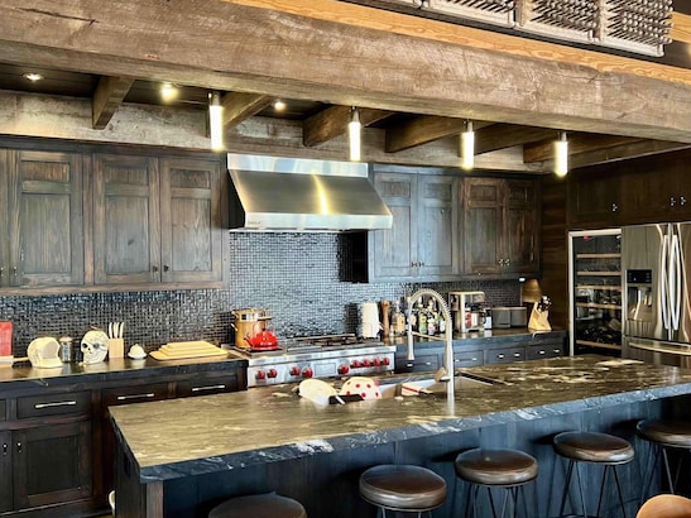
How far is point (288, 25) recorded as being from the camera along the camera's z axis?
2424 millimetres

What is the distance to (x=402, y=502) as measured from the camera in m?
2.33

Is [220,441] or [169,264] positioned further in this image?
[169,264]

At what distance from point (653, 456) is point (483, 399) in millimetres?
1567

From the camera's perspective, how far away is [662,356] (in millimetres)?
4750

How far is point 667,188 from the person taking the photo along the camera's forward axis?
492 cm

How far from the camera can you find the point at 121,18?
2.09 meters

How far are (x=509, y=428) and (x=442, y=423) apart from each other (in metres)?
0.87

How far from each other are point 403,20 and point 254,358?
2.52 m

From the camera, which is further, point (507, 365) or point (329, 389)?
point (507, 365)

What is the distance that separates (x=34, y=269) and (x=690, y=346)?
477 centimetres

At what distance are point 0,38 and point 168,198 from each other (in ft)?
8.17

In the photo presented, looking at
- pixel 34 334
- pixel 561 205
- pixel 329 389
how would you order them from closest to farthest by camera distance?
pixel 329 389
pixel 34 334
pixel 561 205

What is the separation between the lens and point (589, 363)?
378 centimetres

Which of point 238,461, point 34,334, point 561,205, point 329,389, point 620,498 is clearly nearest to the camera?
point 238,461

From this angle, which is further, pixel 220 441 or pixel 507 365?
pixel 507 365

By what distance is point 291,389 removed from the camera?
3053 mm

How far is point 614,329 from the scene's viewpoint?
535 cm

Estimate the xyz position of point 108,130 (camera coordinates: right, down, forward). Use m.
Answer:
(-1.65, -0.89, 4.12)

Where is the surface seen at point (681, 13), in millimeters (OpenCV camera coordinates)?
(2001, -1463, 3645)

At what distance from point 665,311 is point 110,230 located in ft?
13.9

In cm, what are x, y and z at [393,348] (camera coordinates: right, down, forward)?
(39, 72, 484)

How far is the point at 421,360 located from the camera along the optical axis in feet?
16.4
